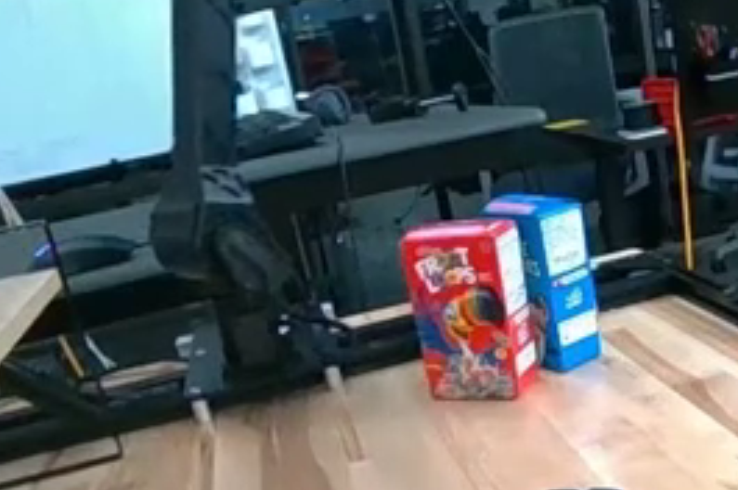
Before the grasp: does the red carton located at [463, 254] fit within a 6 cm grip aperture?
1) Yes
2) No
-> 2) No
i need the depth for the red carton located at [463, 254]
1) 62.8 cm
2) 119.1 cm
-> 1) 62.8 cm
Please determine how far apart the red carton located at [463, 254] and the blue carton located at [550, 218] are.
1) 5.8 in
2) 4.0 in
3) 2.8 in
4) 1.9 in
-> 3) 2.8 in
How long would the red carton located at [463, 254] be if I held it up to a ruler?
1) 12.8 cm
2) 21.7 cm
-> 1) 12.8 cm
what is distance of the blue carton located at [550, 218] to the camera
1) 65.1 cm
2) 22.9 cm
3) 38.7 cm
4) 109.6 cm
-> 1) 65.1 cm
